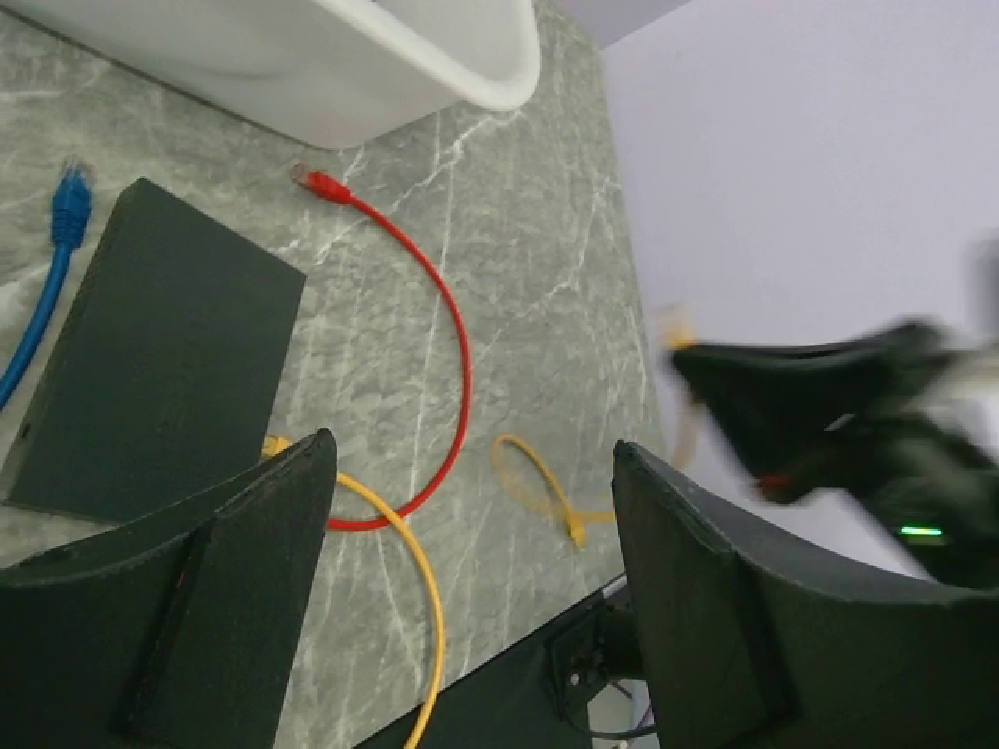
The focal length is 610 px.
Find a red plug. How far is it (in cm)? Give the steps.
Location: (328, 188)
Edge pixels: (292, 169), (352, 199)
Apparent size = sqrt((352 - 292)**2 + (199 - 169)**2) = 67 px
True size ~ 4.3 cm
Distance = focal length * true size / apparent size = 610 * 4.3 / 67 = 39.1 cm
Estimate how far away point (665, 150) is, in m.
0.842
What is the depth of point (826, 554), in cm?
8.2
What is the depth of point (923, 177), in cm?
66.8
